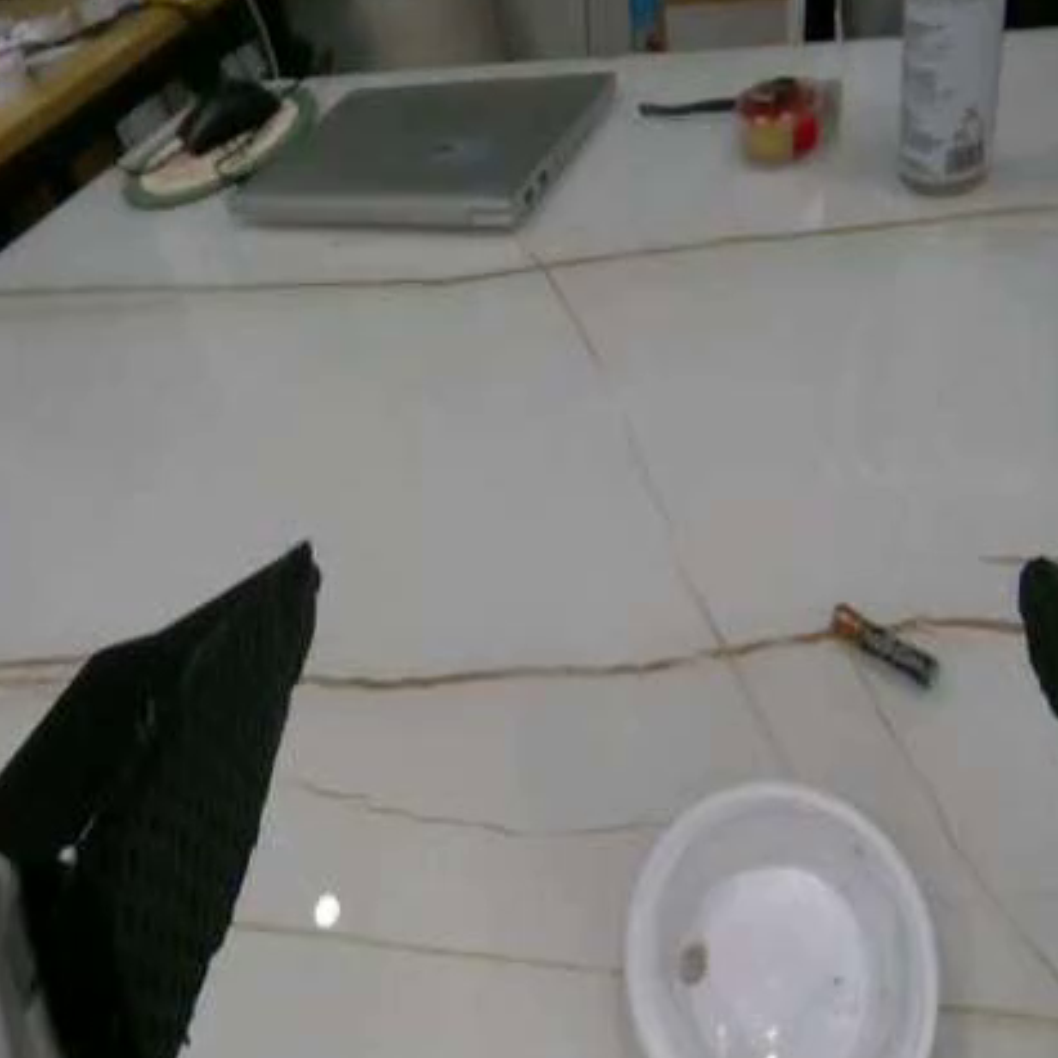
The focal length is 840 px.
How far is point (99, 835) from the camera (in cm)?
7.1
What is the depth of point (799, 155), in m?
0.59
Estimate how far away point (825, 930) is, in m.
0.27
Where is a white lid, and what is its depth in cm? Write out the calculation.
Location: (778, 922)
Edge pixels: (626, 952), (935, 952)
Size in pixels = 935 - 626 = 309 px
Actual size ≈ 9.7 cm
Distance = focal length · actual size / size in pixels = 840 · 9.7 / 309 = 26.4 cm
